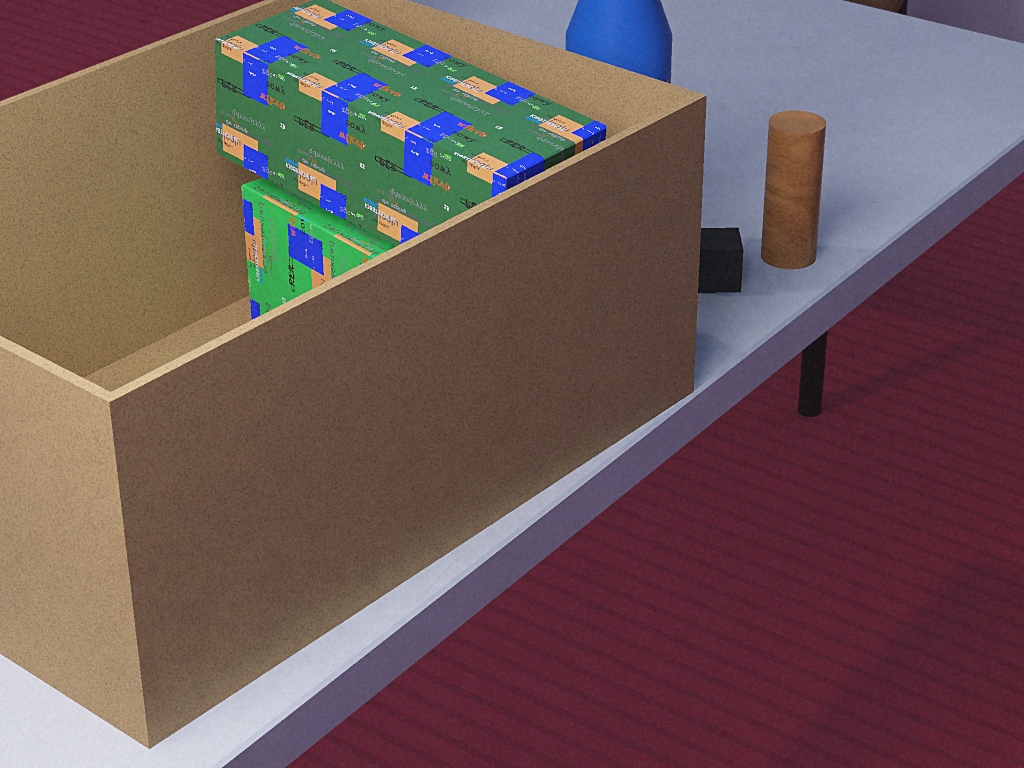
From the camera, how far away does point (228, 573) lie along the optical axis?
91.8cm

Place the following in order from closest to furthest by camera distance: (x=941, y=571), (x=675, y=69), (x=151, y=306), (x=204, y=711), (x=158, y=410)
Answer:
(x=158, y=410), (x=204, y=711), (x=151, y=306), (x=675, y=69), (x=941, y=571)

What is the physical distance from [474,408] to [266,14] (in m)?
0.296

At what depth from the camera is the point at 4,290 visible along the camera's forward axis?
111.0 cm

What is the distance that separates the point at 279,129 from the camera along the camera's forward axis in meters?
1.116

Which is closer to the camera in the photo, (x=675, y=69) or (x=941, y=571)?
(x=675, y=69)

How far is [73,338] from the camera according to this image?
1.158 meters

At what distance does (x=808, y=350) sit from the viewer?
8.467ft

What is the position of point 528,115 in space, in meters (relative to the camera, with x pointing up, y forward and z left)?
(0.132, 1.074, -0.008)

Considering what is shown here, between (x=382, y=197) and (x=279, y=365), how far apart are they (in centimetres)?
20.7

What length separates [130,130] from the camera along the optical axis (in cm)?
113.9

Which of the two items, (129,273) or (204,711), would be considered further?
(129,273)

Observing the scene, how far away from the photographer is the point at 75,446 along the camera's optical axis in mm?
859

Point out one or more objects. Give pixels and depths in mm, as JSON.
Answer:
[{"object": "cylinder", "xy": [793, 189], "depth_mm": 1255}, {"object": "box", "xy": [380, 120], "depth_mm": 1062}]

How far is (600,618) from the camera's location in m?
2.284

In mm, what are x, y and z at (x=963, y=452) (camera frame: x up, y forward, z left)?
(-80, 2556, -527)

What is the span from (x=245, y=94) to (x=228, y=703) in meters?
0.338

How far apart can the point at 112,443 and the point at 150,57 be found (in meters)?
0.352
